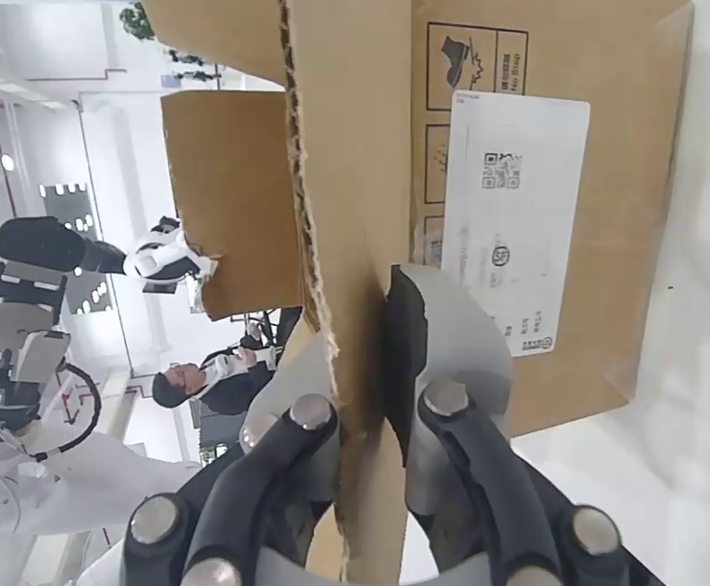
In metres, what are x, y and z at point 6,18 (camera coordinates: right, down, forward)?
(-5.527, -4.335, 6.814)

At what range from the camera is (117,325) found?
8334mm

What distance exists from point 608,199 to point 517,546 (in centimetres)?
21.5

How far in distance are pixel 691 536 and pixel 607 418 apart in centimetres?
8.3

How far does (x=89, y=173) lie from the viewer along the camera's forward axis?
26.437 ft

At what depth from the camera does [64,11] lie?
701.2 cm

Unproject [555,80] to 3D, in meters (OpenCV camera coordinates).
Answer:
(0.093, -0.100, 0.196)

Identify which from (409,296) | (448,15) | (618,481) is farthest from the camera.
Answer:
(618,481)

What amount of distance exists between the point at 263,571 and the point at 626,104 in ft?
0.82

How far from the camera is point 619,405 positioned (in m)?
0.27

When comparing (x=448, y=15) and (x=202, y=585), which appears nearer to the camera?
(x=202, y=585)

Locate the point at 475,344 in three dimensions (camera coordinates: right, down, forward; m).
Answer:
(0.027, 0.012, 0.098)

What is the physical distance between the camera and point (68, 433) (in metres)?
0.41

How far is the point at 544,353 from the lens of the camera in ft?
0.79

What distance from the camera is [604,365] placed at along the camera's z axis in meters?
0.25

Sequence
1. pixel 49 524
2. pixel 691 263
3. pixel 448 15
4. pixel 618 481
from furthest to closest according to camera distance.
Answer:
pixel 49 524 > pixel 618 481 > pixel 691 263 > pixel 448 15

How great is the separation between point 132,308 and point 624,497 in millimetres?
9220

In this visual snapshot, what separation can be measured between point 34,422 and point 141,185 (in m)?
9.10

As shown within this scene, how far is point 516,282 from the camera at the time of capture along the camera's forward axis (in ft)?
0.73

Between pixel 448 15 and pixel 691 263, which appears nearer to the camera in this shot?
pixel 448 15

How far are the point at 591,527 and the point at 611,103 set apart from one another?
0.703ft

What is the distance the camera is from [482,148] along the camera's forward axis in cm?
19.5

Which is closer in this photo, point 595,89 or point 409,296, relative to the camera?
point 409,296
